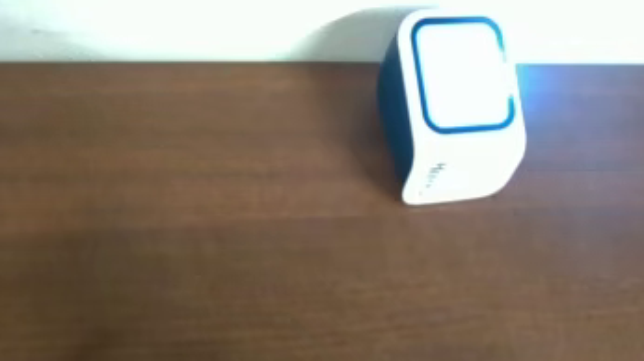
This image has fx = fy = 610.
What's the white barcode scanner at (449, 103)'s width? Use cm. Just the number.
10.5
